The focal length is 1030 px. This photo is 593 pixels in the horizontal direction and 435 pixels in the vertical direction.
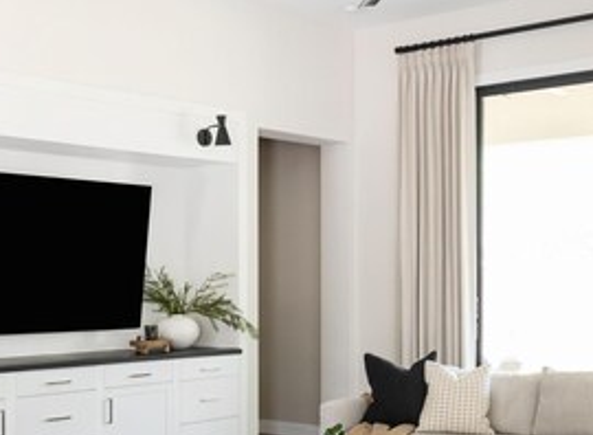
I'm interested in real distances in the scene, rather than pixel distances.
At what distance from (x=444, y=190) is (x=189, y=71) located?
2.10m

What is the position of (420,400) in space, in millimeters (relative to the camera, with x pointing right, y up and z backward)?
(732, -1081, -6038)

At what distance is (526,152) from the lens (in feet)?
25.2

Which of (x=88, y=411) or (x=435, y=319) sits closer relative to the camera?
(x=88, y=411)

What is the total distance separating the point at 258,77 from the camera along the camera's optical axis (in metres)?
7.53

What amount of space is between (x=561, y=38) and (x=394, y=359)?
261cm

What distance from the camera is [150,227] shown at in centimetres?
734

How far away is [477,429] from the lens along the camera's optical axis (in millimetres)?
5787

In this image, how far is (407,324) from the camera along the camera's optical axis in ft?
25.7

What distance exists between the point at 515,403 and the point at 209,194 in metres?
2.71

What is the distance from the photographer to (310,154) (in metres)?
8.98

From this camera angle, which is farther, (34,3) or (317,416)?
(317,416)

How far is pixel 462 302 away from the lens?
756 centimetres

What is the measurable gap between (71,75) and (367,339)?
3269 mm

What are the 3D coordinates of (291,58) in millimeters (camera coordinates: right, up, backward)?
(-46, 1163, -7805)

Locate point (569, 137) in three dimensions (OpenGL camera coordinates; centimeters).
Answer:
(192, 55, -747)

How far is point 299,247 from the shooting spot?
8922 mm

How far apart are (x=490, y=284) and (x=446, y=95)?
1.43 m

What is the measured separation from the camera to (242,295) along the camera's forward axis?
23.9 ft

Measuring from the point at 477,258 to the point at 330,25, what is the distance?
2.13 meters
